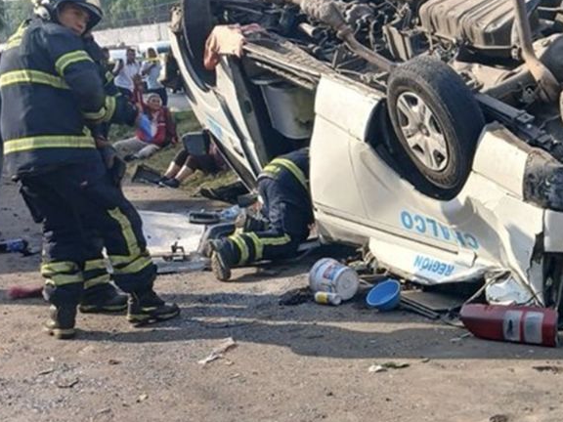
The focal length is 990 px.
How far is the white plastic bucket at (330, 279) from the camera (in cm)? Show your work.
Endpoints: (309, 271), (359, 286)
Real span ≈ 26.4 cm
Span in the image = √((359 − 309)² + (286 − 271)²) = 52 px
Depth = focal length × real span / span in the image = 990 × 26.4 / 52 = 502.6 cm
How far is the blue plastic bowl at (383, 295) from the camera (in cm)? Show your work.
Endpoints: (365, 295), (400, 295)
Real span ≈ 17.1 cm
Span in the image = 400 − 365 = 35 px
Depth = focal length × real span / span in the image = 990 × 17.1 / 35 = 483.7 cm
